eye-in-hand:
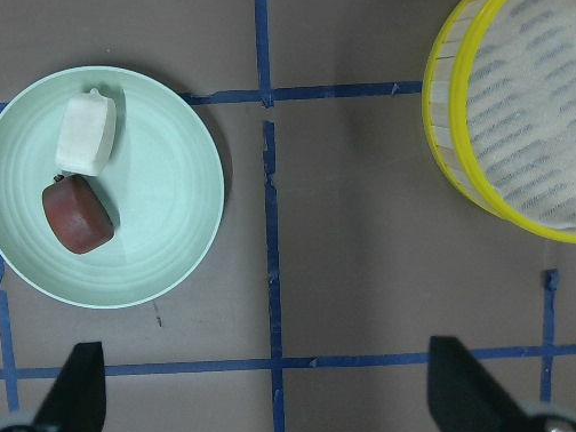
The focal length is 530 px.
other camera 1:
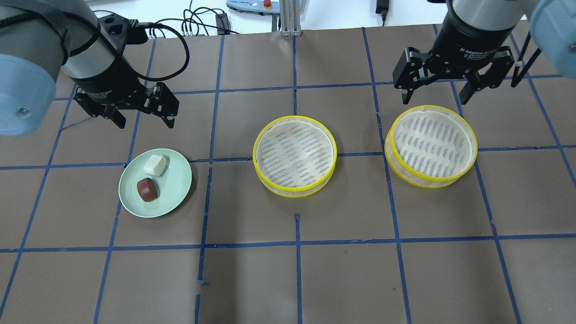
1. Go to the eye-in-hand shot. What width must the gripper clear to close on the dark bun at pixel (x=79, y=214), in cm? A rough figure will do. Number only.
4
